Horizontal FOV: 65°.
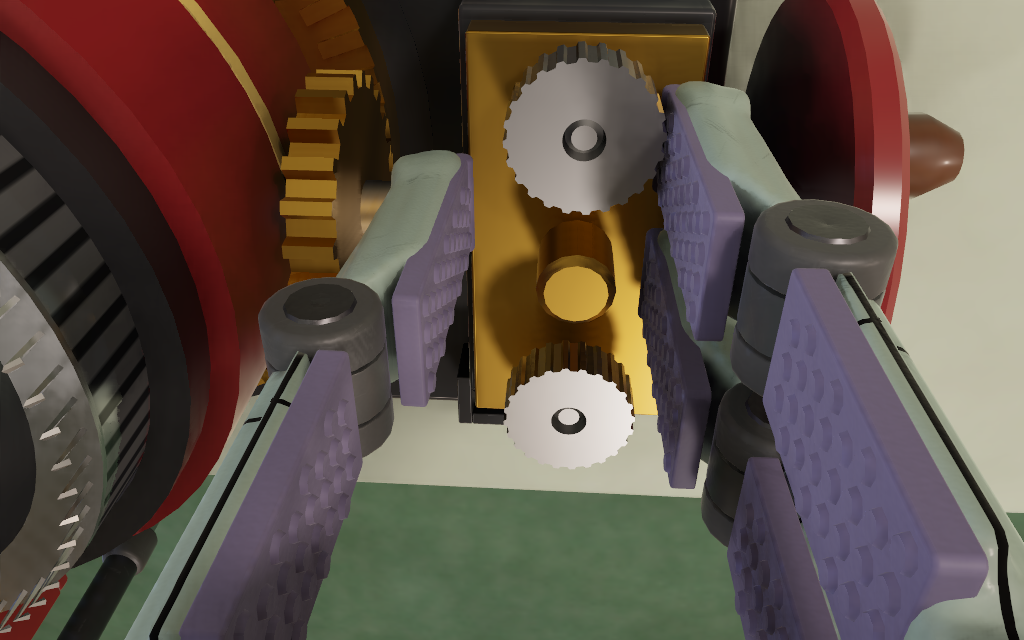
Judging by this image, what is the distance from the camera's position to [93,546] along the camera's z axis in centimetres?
15.7

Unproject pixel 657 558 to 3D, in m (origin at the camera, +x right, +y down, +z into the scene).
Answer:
(0.256, 0.419, 1.426)

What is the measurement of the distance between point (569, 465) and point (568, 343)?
0.025 metres

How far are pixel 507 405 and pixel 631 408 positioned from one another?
2.3cm

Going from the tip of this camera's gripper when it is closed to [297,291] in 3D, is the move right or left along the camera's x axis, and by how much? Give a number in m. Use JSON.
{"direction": "left", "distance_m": 0.034}

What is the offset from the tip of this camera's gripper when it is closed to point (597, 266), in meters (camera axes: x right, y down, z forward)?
(0.007, 0.002, 0.008)

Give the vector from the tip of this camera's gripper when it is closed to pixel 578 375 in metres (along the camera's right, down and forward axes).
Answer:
(0.005, 0.021, 0.019)

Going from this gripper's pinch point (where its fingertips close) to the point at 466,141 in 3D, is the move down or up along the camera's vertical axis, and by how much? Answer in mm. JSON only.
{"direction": "up", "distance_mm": 23}

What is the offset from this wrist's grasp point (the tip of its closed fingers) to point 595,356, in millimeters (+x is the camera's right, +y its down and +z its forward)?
(8, 18, 23)

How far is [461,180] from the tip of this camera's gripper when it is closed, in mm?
20

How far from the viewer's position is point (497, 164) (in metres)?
0.145

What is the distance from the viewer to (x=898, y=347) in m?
0.077

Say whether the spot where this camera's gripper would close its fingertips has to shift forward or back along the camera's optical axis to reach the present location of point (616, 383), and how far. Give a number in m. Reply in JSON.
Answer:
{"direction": "forward", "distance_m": 0.021}

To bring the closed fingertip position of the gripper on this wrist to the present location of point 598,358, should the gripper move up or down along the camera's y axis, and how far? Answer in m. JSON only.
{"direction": "down", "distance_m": 0.018}

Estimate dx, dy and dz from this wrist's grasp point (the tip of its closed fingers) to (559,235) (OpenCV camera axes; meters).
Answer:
(0.001, -0.004, 0.016)

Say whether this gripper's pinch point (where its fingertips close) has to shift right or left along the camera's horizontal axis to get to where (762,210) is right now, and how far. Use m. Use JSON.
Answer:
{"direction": "right", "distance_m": 0.022}

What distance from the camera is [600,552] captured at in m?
1.426

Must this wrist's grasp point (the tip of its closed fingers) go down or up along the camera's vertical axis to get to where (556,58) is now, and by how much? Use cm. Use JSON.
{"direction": "up", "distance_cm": 2.8}

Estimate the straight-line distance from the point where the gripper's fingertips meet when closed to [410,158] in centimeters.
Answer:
3.0

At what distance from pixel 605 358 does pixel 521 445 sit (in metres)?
0.024
